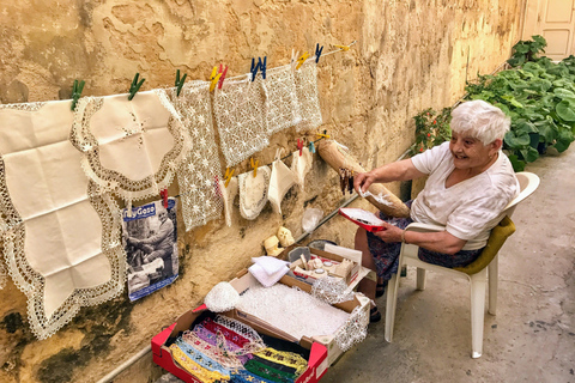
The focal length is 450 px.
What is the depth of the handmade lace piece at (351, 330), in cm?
230.7
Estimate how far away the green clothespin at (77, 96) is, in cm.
161.6
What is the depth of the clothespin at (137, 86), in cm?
177.1
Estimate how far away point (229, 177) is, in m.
2.418
